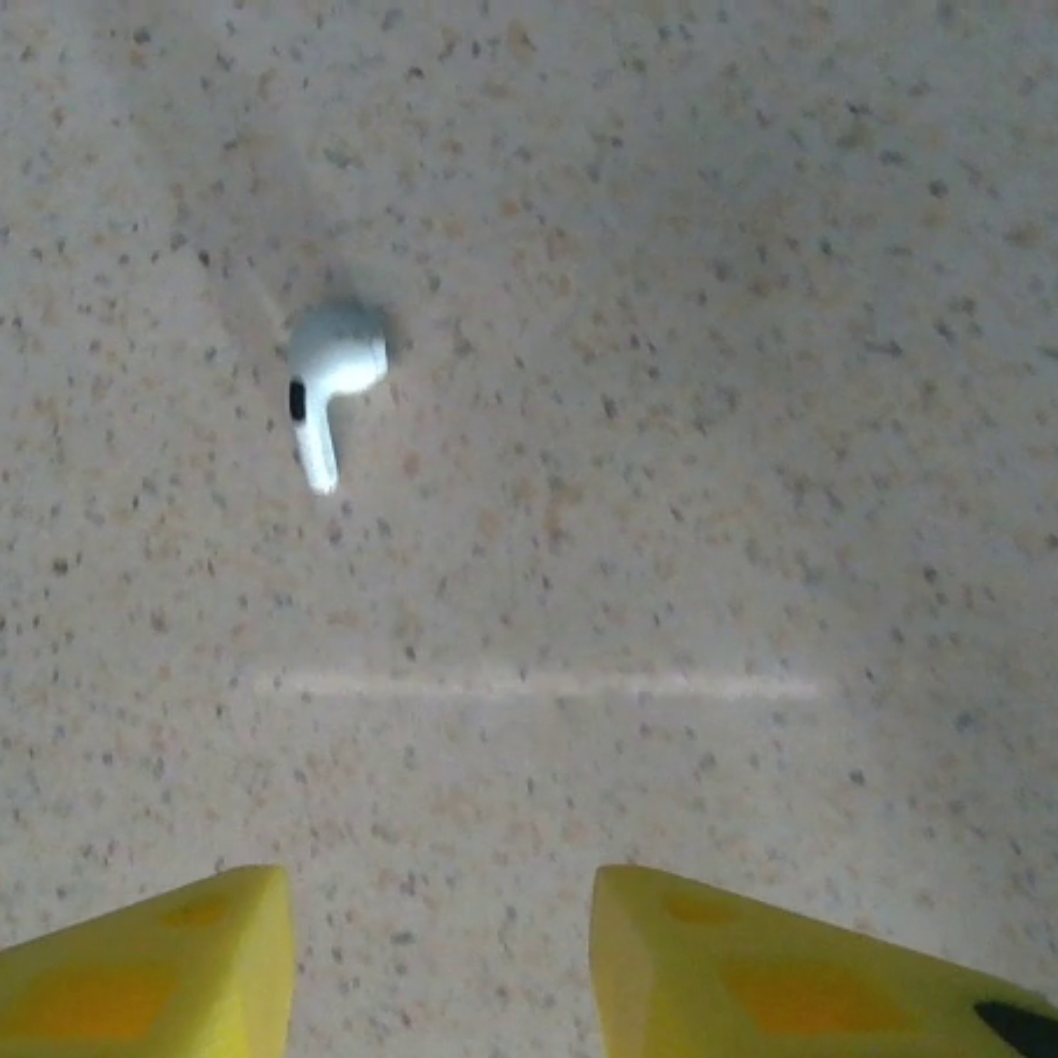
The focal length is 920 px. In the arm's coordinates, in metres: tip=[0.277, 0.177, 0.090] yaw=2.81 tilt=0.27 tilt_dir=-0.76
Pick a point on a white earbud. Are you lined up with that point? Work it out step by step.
White earbud: at (337, 351)
Going straight down, the gripper lands at: (546, 610)
Error right in the picture ≈ -0.034 m
Error up in the picture ≈ 0.047 m
Picture right, in the arm's axes = (cos(yaw), sin(yaw)) = (cos(2.81), sin(2.81)) = (-0.946, 0.326)
Picture up, in the arm's axes = (-sin(yaw), cos(yaw)) = (-0.326, -0.946)
Move = error right × picture right + error up × picture up = -0.034 × (-0.946, 0.326) + 0.047 × (-0.326, -0.946) = (0.017, -0.056) m
Goal = tip + move = (0.277, 0.177) + (0.017, -0.056) = (0.294, 0.121) m
Length of the move = √(0.017² + (-0.056)²) = 0.059 m
Lined up (within 0.02 m)? 0.059 ≥ 0.02, so no
